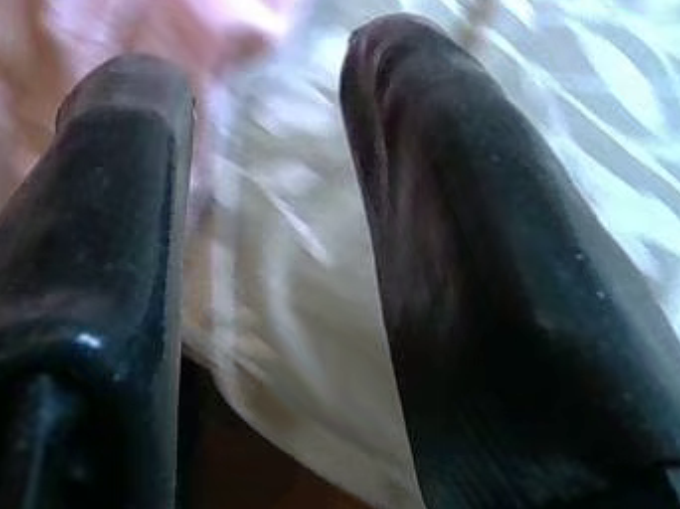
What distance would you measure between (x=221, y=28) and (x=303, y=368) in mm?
132

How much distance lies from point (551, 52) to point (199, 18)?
0.129 m

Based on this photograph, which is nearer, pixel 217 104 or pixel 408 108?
pixel 408 108

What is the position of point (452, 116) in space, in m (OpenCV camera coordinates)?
(0.010, -0.013, 0.073)

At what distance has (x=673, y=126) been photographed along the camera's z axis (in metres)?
0.293

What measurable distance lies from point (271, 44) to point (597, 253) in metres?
0.190

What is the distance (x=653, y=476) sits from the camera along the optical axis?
0.239 feet

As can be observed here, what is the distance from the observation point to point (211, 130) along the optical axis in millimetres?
242

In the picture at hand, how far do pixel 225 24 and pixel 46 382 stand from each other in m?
0.186

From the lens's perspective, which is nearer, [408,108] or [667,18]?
[408,108]

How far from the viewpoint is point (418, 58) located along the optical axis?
8.3 cm

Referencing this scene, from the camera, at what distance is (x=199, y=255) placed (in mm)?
280

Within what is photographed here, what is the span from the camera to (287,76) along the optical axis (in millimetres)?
247

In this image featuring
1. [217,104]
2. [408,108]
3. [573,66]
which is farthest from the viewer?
[573,66]

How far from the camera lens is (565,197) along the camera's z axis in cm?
6.8

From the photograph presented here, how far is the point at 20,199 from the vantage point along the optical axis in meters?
0.066

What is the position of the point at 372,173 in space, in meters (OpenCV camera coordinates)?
(0.003, -0.009, 0.088)

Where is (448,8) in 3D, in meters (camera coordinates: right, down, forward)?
(0.038, -0.087, 0.277)

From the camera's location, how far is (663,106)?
29.2cm

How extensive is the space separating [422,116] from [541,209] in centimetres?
1.6

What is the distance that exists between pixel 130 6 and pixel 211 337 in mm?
129

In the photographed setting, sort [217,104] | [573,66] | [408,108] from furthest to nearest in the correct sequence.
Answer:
[573,66], [217,104], [408,108]
